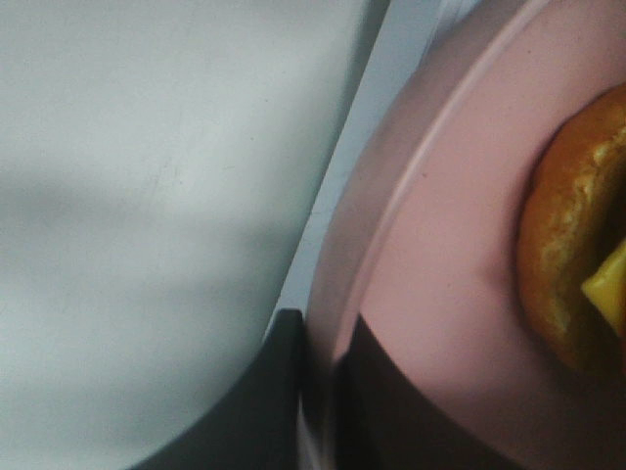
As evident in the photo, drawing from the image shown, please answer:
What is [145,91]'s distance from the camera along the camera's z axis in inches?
6.47

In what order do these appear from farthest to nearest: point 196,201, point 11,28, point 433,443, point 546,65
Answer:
point 196,201
point 11,28
point 546,65
point 433,443

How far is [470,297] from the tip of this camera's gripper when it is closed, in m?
0.04

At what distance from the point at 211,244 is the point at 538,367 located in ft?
0.40

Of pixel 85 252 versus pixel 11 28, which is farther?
pixel 85 252

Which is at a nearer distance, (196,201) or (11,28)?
(11,28)

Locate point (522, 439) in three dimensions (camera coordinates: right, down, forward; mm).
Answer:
(62, 65, 145)

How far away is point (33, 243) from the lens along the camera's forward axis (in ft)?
0.51

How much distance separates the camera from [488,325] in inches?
5.38

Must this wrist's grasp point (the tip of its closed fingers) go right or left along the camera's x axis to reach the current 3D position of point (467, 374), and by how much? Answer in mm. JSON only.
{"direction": "right", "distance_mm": 42}

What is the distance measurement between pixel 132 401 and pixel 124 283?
4.9cm

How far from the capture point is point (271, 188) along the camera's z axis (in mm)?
201

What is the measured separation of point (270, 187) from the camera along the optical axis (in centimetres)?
20.1

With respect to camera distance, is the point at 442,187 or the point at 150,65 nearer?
the point at 442,187

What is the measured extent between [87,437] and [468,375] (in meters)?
0.14

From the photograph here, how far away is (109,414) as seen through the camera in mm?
185

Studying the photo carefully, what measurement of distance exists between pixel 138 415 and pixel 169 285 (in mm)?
53

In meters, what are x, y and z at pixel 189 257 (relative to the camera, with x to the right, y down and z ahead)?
(-0.048, 0.016, 0.188)

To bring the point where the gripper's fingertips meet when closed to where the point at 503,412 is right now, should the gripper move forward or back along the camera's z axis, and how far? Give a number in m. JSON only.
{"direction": "forward", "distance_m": 0.022}

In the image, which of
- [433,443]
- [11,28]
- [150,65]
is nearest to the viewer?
[433,443]

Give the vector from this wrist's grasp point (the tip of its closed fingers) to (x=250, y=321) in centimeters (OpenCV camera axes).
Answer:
(-2.7, 1.4, 9.2)

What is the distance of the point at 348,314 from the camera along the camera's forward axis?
0.278ft

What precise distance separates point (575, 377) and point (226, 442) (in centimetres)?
12.4

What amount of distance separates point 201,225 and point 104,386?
0.07 m

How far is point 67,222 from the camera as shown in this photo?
16.1 cm

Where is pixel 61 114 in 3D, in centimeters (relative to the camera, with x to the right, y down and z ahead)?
(-7.8, -3.2, 15.2)

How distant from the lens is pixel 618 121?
0.12 meters
